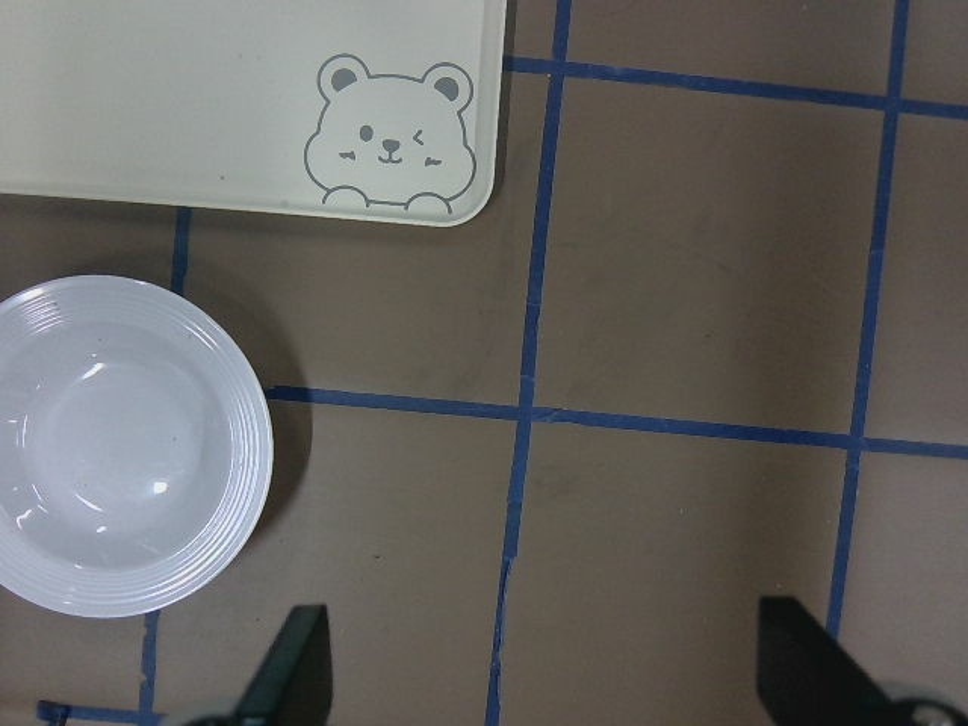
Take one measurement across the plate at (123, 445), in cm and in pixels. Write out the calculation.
True size ≈ 22.0 cm
Edges: (136, 280), (136, 614)
Size in pixels = 614 - 280 = 334 px
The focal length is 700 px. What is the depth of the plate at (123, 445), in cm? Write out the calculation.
Depth = focal length * true size / size in pixels = 700 * 22.0 / 334 = 46.1 cm
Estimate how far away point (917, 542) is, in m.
0.506
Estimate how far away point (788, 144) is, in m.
0.489
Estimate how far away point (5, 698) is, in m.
0.493
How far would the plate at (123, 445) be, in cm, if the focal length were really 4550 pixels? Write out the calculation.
Depth = focal length * true size / size in pixels = 4550 * 22.0 / 334 = 299.7 cm
